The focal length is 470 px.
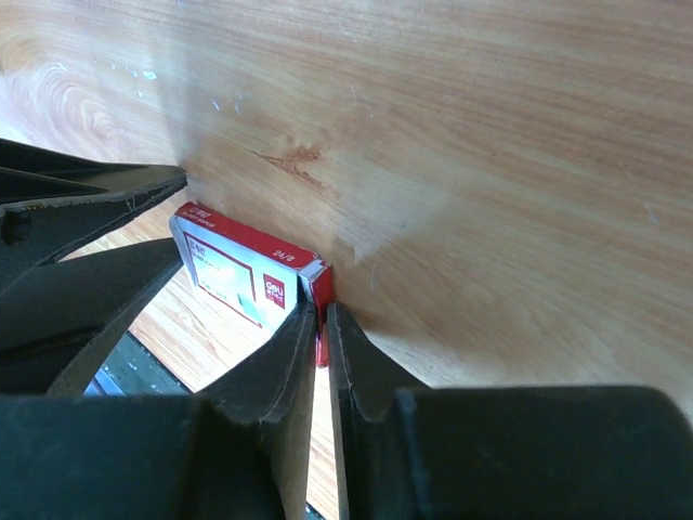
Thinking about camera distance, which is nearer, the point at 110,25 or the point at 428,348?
the point at 428,348

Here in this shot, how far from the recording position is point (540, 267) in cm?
9.7

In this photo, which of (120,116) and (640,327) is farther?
(120,116)

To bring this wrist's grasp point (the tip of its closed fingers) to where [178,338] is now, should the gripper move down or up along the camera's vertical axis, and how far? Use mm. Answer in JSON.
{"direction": "down", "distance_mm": 30}

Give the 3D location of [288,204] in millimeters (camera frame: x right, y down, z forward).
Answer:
(-18, -17, 143)

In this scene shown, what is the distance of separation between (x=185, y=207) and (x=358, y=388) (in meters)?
0.125

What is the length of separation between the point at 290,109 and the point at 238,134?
0.027 meters

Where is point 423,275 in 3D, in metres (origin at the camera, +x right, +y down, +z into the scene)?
(0.020, 0.004, 0.120)

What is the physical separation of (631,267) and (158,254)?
0.156m

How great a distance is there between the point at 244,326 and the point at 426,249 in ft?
0.378

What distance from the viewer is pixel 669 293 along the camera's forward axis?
0.272 ft

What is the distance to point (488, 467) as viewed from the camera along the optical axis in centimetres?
3.1

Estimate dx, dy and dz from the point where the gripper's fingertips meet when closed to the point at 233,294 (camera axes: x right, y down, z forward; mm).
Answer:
(-29, -5, 21)

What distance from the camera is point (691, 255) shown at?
0.078m

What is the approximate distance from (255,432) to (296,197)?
0.097 meters

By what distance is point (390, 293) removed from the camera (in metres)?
0.131

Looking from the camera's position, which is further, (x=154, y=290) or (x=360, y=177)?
(x=154, y=290)

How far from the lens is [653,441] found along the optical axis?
0.032m

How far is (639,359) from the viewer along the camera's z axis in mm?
92

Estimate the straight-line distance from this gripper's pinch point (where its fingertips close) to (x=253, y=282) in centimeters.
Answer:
2.2

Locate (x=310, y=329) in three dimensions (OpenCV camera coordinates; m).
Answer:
(-0.010, 0.019, 0.124)

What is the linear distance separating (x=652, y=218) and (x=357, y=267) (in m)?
0.074

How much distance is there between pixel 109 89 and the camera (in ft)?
0.610

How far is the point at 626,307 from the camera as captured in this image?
0.089 metres

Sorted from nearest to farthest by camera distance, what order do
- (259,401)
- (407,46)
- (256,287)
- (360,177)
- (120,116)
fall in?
(259,401), (407,46), (360,177), (256,287), (120,116)

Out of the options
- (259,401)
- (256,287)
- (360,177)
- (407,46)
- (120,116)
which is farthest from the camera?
(120,116)

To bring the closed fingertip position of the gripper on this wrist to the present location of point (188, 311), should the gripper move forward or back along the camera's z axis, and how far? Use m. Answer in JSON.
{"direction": "forward", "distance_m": 0.092}
